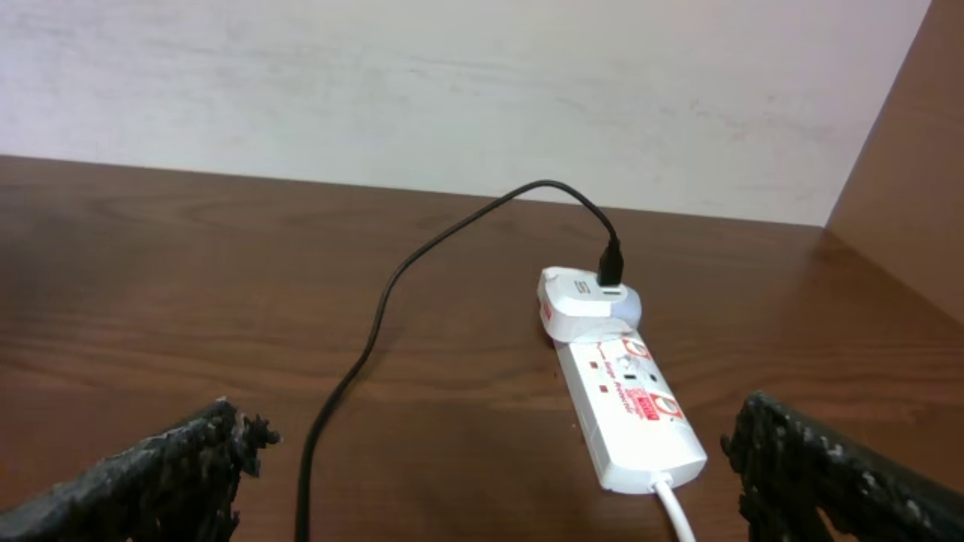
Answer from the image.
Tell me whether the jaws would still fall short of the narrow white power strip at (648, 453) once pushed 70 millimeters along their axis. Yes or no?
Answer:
Yes
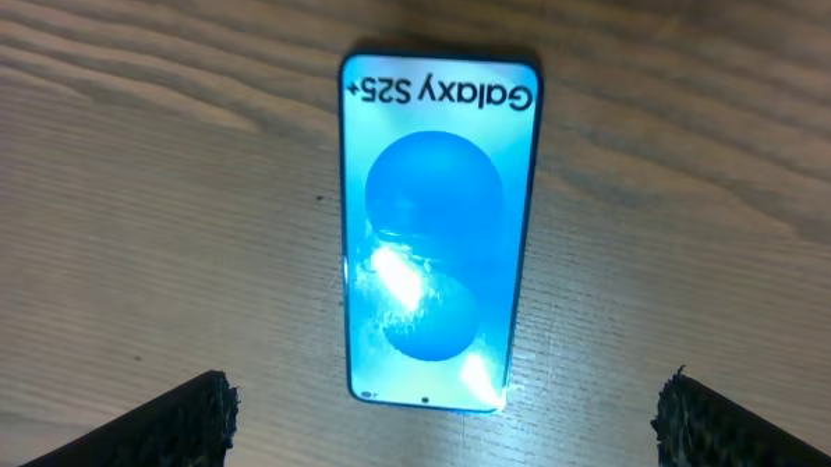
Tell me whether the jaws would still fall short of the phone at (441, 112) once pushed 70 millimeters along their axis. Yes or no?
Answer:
Yes
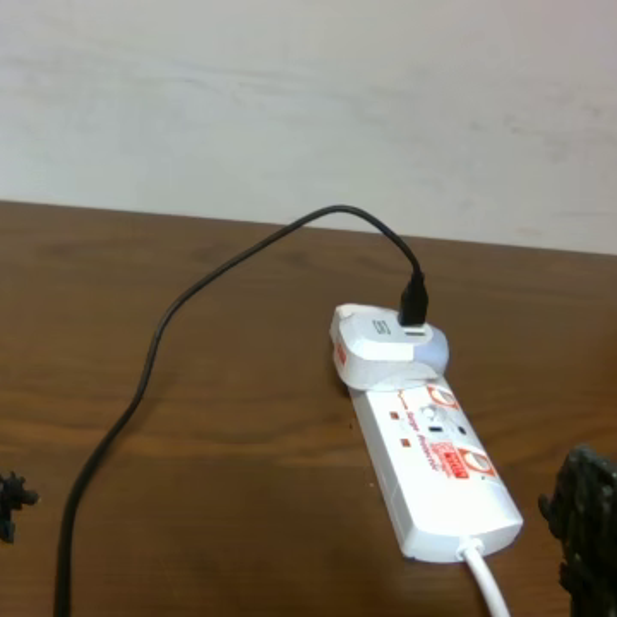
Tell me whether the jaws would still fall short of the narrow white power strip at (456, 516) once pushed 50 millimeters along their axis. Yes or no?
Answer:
Yes
